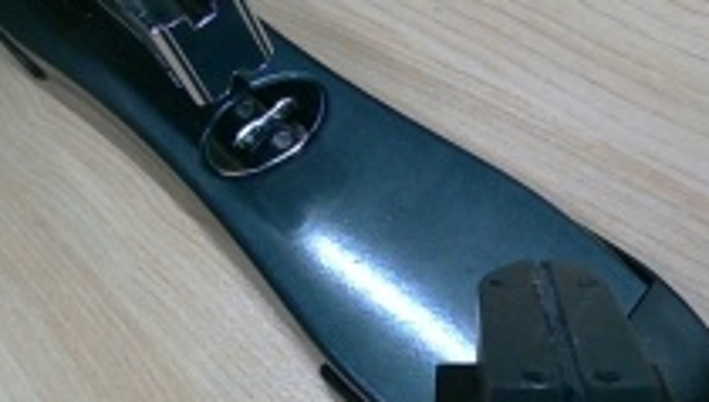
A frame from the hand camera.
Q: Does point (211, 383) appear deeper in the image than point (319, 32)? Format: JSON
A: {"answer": false}
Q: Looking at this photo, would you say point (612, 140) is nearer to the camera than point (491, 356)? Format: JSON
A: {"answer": false}
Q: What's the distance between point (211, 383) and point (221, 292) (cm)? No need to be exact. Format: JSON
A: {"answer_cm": 2}
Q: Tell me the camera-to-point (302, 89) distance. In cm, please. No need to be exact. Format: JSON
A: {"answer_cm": 16}
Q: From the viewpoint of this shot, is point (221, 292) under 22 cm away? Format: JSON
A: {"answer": true}
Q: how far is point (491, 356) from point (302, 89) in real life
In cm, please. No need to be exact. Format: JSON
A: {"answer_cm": 9}
